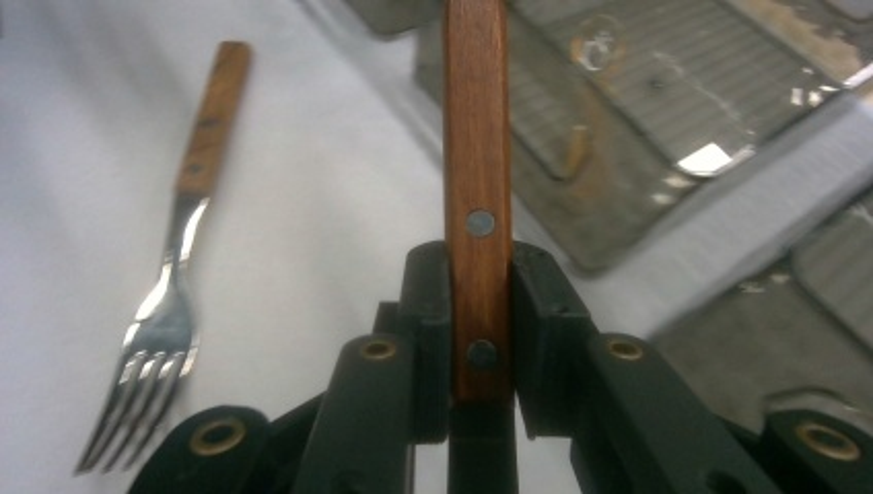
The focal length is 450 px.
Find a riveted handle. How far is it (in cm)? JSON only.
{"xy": [476, 155], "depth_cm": 8.8}
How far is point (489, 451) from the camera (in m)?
0.08
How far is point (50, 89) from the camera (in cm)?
21.3
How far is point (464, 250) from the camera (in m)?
0.09
